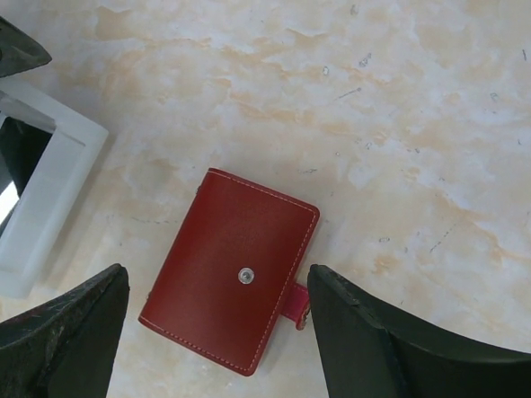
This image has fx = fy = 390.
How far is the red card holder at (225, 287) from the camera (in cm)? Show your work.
Physical size ≈ 10.3 cm
Edges: (204, 356), (280, 193)
Size in pixels = √((280 - 204)² + (356 - 193)²) = 180 px
Depth = focal length × physical size / size in pixels = 390 × 10.3 / 180 = 22.3 cm
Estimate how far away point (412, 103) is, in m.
0.239
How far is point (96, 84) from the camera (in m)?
0.290
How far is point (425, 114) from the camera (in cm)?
23.7
